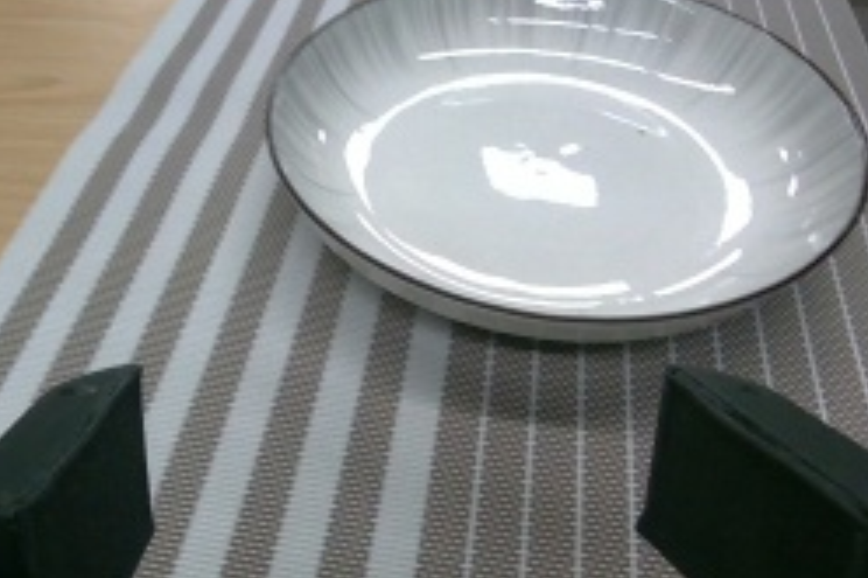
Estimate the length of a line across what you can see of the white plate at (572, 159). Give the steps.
Real size ≈ 17.4 cm
Edge pixels: (274, 155), (866, 155)
Size in pixels = 866 − 274 = 592 px
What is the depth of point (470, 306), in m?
0.20
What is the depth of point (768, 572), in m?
0.07
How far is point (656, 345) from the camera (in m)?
0.22
